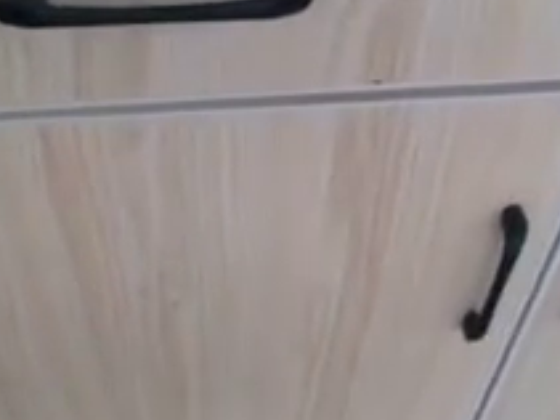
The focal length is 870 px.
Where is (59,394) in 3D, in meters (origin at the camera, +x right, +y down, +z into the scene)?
(-0.161, 0.135, 0.631)

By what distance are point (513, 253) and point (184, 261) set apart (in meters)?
0.203

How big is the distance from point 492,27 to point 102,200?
22.8 centimetres

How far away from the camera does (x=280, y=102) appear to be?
44.5 centimetres

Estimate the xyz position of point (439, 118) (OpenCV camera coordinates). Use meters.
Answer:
(0.083, -0.048, 0.472)

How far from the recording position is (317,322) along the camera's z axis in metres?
0.613

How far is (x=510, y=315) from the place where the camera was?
0.631m

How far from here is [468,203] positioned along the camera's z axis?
21.18 inches

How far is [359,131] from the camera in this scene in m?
0.474

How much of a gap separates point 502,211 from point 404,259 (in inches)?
2.83

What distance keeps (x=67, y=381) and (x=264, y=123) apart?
0.273 metres

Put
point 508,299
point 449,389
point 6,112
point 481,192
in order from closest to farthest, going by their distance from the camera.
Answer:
point 6,112 → point 481,192 → point 508,299 → point 449,389

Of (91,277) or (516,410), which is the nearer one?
(91,277)

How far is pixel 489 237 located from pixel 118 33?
11.22 inches

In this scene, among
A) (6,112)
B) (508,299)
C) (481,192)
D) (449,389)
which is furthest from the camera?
(449,389)

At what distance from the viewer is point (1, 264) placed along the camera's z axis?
524 mm

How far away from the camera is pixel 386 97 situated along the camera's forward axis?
452 millimetres

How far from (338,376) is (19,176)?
304 mm

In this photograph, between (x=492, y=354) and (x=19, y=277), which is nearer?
(x=19, y=277)

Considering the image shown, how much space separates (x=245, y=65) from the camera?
0.419 meters

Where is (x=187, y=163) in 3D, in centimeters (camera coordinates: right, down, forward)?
(-5.1, -2.4, 47.7)

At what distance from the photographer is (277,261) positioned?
558 mm
